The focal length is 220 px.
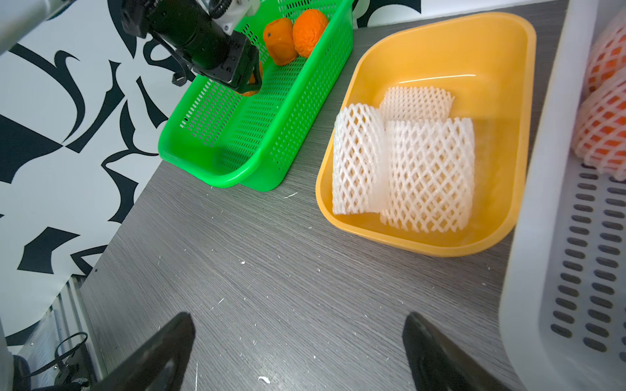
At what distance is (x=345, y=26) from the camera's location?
1.092 feet

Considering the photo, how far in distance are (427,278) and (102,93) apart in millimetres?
714

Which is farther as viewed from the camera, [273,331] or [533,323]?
[273,331]

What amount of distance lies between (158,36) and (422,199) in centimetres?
32.1

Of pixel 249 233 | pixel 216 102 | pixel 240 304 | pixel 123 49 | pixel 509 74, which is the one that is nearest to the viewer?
pixel 509 74

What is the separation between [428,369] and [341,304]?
169mm

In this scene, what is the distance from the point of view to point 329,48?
1.024ft

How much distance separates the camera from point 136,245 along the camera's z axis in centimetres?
47.9

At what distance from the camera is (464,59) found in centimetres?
26.0

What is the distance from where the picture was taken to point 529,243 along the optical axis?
0.112m

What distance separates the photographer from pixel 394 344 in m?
0.204

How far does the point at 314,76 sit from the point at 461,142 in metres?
0.204

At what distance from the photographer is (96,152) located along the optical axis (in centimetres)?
52.3

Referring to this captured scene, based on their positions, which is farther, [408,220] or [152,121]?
[152,121]

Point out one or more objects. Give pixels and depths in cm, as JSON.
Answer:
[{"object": "table", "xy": [270, 270], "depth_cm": 29.7}, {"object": "yellow tub", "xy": [490, 50], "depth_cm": 23.9}]

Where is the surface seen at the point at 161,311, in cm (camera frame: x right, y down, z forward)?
(-23.0, 17.7, 36.3)

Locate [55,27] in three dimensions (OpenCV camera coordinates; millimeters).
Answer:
(-484, -313, 431)

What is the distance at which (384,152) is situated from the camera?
208mm
